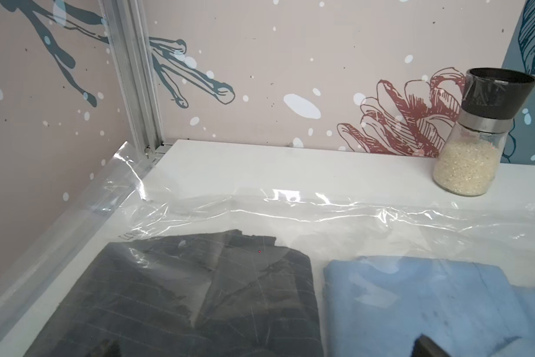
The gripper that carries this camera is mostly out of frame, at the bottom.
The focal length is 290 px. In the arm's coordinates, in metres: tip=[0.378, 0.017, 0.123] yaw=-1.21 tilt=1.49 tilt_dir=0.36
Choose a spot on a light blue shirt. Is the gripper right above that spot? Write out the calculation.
Light blue shirt: at (411, 298)
Spot straight below the gripper: below the picture
Gap right in the picture ≈ 0.112 m
Gap up in the picture ≈ 0.088 m
Picture right, in the arm's axes = (cos(yaw), sin(yaw)) = (cos(-1.21), sin(-1.21)) = (0.353, -0.936)
Picture up, in the arm's axes = (-sin(yaw), cos(yaw)) = (0.936, 0.353)
Move = gap right × picture right + gap up × picture up = 0.112 × (0.353, -0.936) + 0.088 × (0.936, 0.353) = (0.122, -0.074) m
New position = tip + move = (0.378, 0.017) + (0.122, -0.074) = (0.500, -0.057) m
Length of the move = √(0.122² + (-0.074)²) = 0.143 m
Lined up (within 0.02 m)? 0.143 ≥ 0.02, so no
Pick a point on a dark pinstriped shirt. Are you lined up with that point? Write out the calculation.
Dark pinstriped shirt: at (208, 311)
Spot straight below the gripper: below the picture
Gap right in the picture ≈ -0.038 m
Gap up in the picture ≈ 0.080 m
Picture right, in the arm's axes = (cos(yaw), sin(yaw)) = (cos(-1.21), sin(-1.21)) = (0.353, -0.936)
Picture up, in the arm's axes = (-sin(yaw), cos(yaw)) = (0.936, 0.353)
Move = gap right × picture right + gap up × picture up = -0.038 × (0.353, -0.936) + 0.080 × (0.936, 0.353) = (0.061, 0.064) m
New position = tip + move = (0.378, 0.017) + (0.061, 0.064) = (0.439, 0.081) m
Length of the move = √(0.061² + 0.064²) = 0.088 m
Lined up (within 0.02 m)? 0.088 ≥ 0.02, so no
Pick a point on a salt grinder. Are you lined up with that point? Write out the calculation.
Salt grinder: at (479, 140)
Spot straight below the gripper: below the picture
Gap right in the picture ≈ 0.242 m
Gap up in the picture ≈ 0.243 m
Picture right, in the arm's axes = (cos(yaw), sin(yaw)) = (cos(-1.21), sin(-1.21)) = (0.353, -0.936)
Picture up, in the arm's axes = (-sin(yaw), cos(yaw)) = (0.936, 0.353)
Move = gap right × picture right + gap up × picture up = 0.242 × (0.353, -0.936) + 0.243 × (0.936, 0.353) = (0.313, -0.141) m
New position = tip + move = (0.378, 0.017) + (0.313, -0.141) = (0.691, -0.124) m
Length of the move = √(0.313² + (-0.141)²) = 0.343 m
Lined up (within 0.02 m)? 0.343 ≥ 0.02, so no
